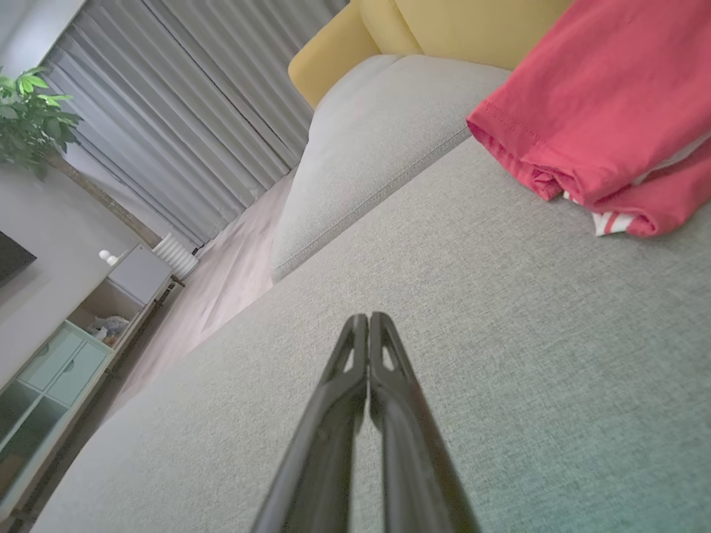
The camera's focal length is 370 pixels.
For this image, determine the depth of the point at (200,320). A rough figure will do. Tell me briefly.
Somewhere near 2.1 m.

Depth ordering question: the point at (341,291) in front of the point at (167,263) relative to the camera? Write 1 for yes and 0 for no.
1

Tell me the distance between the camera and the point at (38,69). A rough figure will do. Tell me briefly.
Depth: 3.2 m.

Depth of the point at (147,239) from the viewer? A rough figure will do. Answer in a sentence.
I'd say 3.3 m.

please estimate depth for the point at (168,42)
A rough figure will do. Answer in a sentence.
It's 3.2 m away.

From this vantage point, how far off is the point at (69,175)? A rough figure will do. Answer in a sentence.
It's roughly 3.0 m from the lens.

